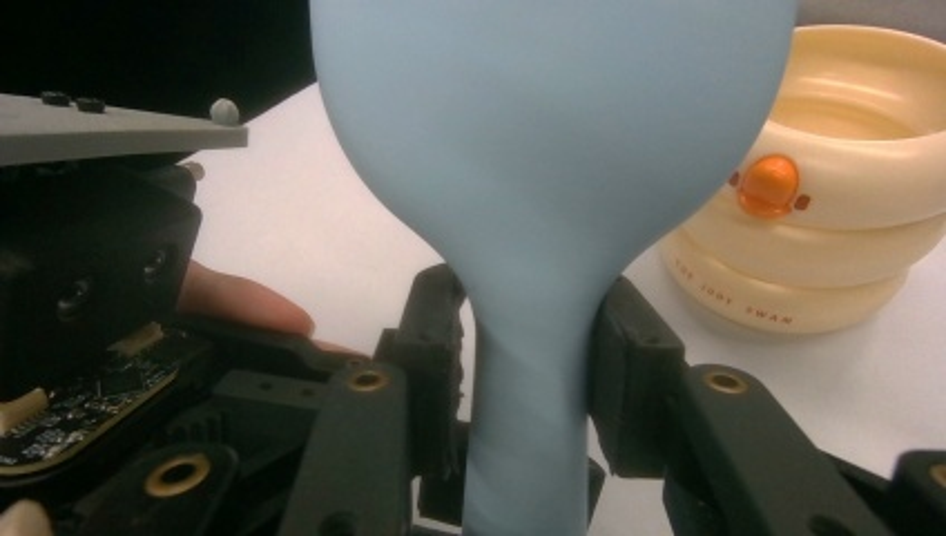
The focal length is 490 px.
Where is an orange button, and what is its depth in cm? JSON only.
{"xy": [770, 188], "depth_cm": 16.0}
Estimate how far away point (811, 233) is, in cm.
17.2
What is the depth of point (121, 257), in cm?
9.7
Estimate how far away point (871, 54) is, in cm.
19.7
